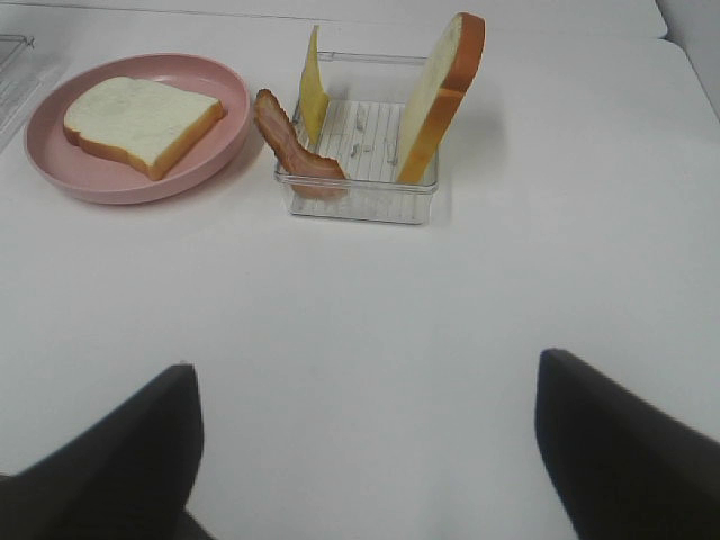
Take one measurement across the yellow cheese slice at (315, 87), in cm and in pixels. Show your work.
Physical size ≈ 10.5 cm
Opposite edges: (315, 26), (315, 143)
Size in pixels = 143 - 26 = 117 px
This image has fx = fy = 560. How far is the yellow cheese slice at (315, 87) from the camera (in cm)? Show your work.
Depth = focal length * physical size / size in pixels = 560 * 10.5 / 117 = 50.3 cm
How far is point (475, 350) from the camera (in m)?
0.39
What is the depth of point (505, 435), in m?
0.35
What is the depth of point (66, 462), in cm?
8.0
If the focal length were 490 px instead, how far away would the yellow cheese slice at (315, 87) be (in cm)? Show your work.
Depth = focal length * physical size / size in pixels = 490 * 10.5 / 117 = 44.0 cm
